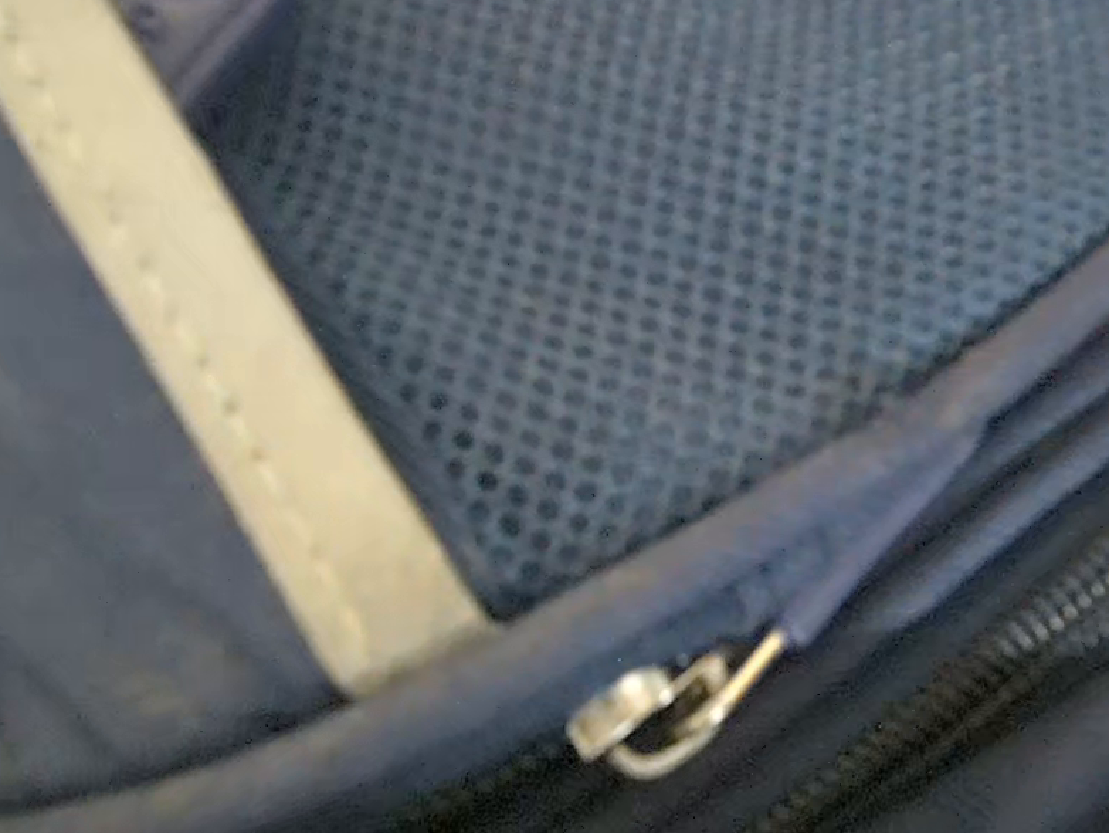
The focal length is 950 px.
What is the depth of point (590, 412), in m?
0.07
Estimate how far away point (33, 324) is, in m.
0.06
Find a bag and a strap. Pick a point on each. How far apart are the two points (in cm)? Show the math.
Bag: pixel (119, 622), depth ≈ 6.2 cm
Strap: pixel (375, 592), depth ≈ 6.5 cm
Offset across the image ≈ 1.6 cm
Depth offset = 6.5 − 6.2 = 0.3 cm
Distance = √(offset across the image² + depth offset²) = √(1.6² + 0.3²) = 1.6 cm
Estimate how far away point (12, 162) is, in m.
0.07
